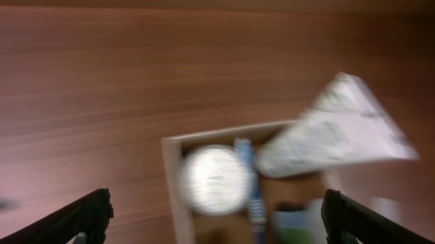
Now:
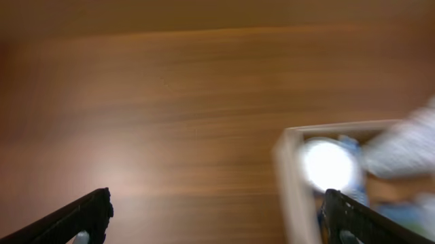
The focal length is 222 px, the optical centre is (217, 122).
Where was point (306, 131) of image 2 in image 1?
[188, 140]
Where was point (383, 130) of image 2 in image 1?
[275, 127]
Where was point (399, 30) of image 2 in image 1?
[292, 20]
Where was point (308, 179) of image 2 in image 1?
[193, 198]
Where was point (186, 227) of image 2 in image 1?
out of view
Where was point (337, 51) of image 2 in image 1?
[234, 40]
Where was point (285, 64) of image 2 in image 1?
[178, 54]
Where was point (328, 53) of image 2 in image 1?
[225, 42]
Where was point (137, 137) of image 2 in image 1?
out of view
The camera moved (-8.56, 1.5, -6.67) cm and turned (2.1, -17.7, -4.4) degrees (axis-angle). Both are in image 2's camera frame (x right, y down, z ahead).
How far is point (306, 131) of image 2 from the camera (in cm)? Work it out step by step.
Same point in image 1: (188, 140)
Lens distortion: small
Without the rotation = (188, 140) rotated by (-2.1, 17.7, 4.4) degrees = (255, 149)
Disparity in x = 255 - 306 = -51 px
Pixels from centre = 255 - 217 = 38 px
Depth = (focal length × move right - pixels from centre × move ahead) / disparity = (222 × (-8.56) - 38 × (-6.67)) / (-51) = (-1900.32 - (-253.46)) / (-51) = -1646.86 / (-51) = 32.3 cm
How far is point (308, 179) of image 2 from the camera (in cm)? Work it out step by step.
Same point in image 1: (193, 198)
Lens distortion: small
Without the rotation = (193, 198) rotated by (-2.1, 17.7, 4.4) degrees = (256, 209)
Disparity in x = 256 - 308 = -52 px
Pixels from centre = 256 - 217 = 39 px
Depth = (focal length × move right - pixels from centre × move ahead) / disparity = (222 × (-8.56) - 39 × (-6.67)) / (-52) = (-1900.32 - (-260.13)) / (-52) = -1640.19 / (-52) = 31.5 cm
